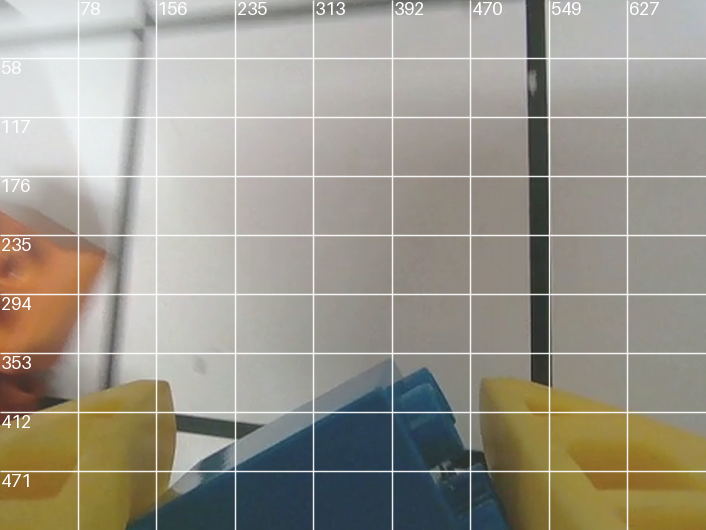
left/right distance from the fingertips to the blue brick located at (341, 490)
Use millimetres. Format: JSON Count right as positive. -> {"right_mm": 2}
